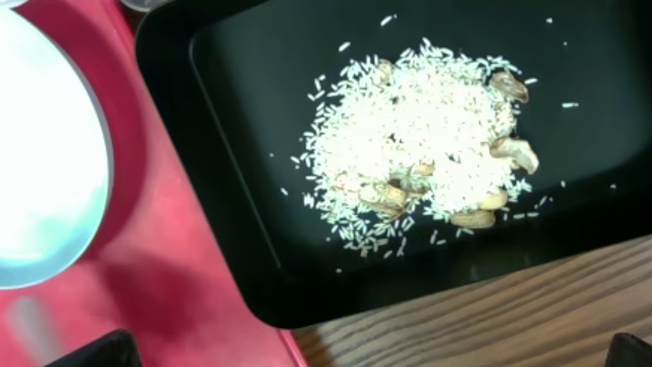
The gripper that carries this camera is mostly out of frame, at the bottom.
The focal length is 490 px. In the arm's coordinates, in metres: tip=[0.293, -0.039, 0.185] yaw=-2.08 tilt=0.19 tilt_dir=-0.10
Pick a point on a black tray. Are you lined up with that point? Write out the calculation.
Black tray: pixel (646, 149)
Where the gripper would land: (399, 157)
Offset right in the image ~ 0.137 m
Offset up in the image ~ 0.008 m
Image right, in the arm's axes = (cos(yaw), sin(yaw)) = (cos(-2.08), sin(-2.08)) = (-0.487, -0.873)
Image up, in the arm's axes = (-sin(yaw), cos(yaw)) = (0.873, -0.487)
Move = offset right * image right + offset up * image up = 0.137 * (-0.487, -0.873) + 0.008 * (0.873, -0.487) = (-0.060, -0.123) m
Target = tip + move = (0.293, -0.039) + (-0.060, -0.123) = (0.233, -0.162) m
Length of the move = sqrt((-0.060)**2 + (-0.123)**2) = 0.137 m
Lined up (within 0.02 m)? 0.137 >= 0.02, so no
